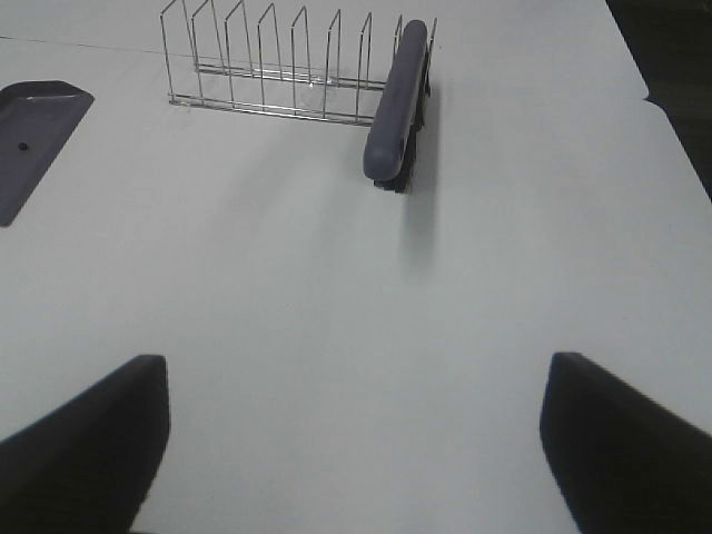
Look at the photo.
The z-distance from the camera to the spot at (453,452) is 0.371 m.
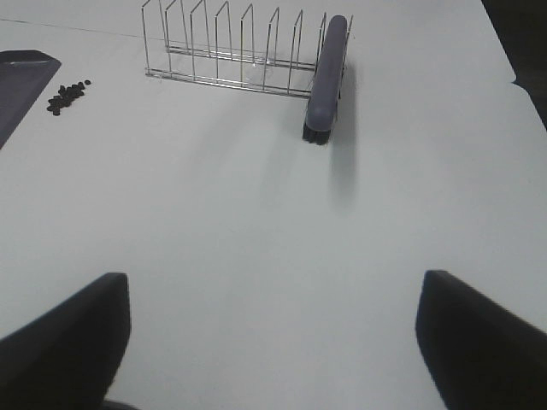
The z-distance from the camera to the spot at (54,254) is 0.425 m.
